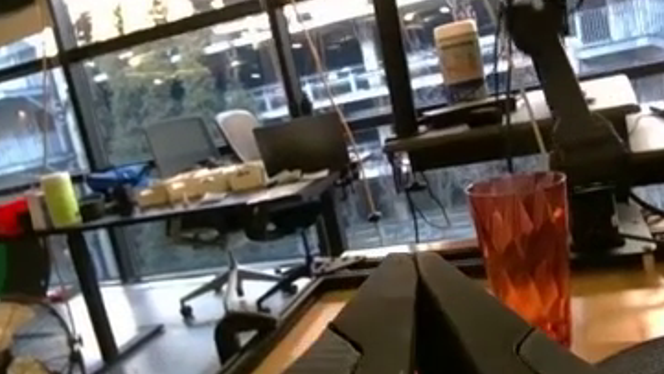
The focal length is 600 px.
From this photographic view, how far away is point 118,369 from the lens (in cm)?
275.0

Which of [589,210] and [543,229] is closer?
[543,229]

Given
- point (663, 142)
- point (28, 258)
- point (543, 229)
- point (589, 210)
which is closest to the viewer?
point (543, 229)

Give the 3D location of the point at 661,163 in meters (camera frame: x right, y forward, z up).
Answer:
(0.514, 0.898, 0.037)

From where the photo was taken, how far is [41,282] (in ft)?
11.180

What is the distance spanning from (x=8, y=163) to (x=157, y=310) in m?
1.699

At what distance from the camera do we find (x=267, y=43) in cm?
351.8

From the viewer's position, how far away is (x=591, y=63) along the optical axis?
3028 millimetres

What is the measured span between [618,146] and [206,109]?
3.268 metres

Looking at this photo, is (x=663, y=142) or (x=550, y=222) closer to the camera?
(x=550, y=222)

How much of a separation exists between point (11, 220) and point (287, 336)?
87.11 inches

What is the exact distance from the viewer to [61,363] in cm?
252.7

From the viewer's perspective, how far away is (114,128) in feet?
12.848

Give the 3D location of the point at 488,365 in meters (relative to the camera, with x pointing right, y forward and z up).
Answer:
(0.017, 0.064, -0.019)

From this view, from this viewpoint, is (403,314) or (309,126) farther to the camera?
(309,126)

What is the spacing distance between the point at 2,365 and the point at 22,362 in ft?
0.227

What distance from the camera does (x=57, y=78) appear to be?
3908 millimetres

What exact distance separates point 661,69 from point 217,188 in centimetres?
228.5

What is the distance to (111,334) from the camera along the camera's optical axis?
2.911 m

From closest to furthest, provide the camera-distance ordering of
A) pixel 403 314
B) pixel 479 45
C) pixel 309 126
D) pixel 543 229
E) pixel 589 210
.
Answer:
pixel 403 314 < pixel 543 229 < pixel 589 210 < pixel 479 45 < pixel 309 126

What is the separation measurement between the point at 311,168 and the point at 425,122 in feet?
3.970

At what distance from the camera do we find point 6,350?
2.389 metres

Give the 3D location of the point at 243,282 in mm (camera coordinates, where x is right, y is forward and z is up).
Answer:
(-470, 3240, -514)
